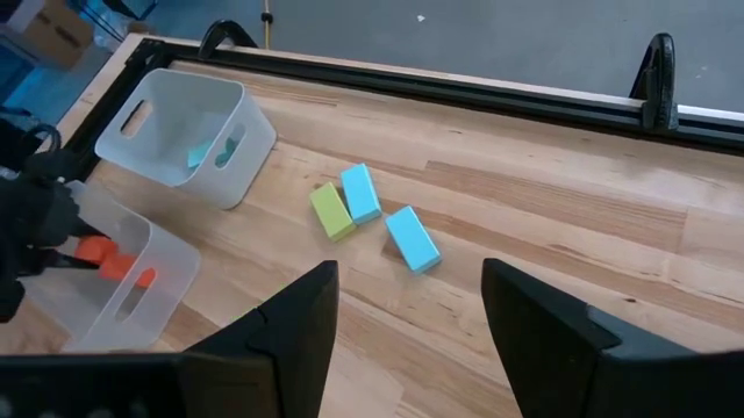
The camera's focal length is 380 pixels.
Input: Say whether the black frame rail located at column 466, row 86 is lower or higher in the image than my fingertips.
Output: higher
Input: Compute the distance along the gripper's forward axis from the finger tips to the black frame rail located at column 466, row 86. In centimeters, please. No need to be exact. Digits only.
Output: 34
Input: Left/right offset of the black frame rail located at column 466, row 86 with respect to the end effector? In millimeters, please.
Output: 84 to the right
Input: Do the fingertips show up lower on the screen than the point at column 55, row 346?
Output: no
